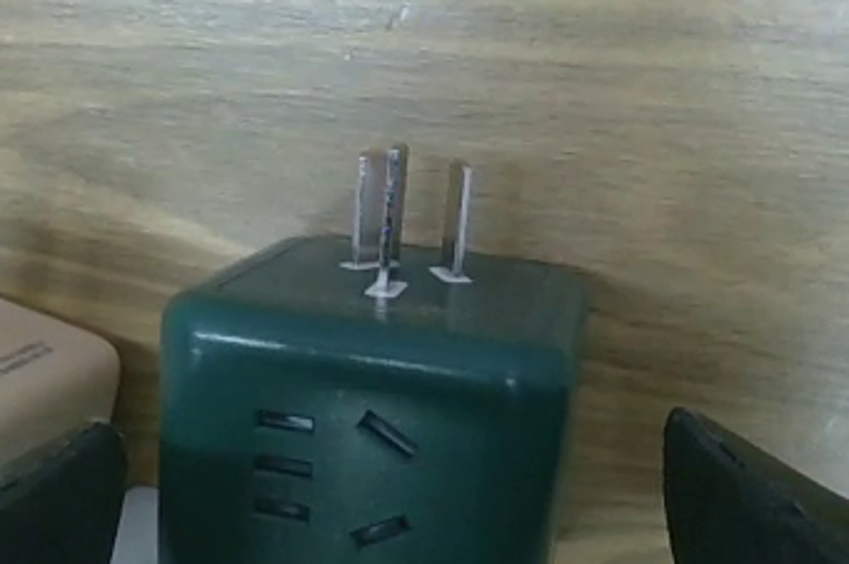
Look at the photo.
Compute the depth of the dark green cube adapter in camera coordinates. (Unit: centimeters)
12.7

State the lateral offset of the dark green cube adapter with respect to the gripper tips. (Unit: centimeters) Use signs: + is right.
-0.3

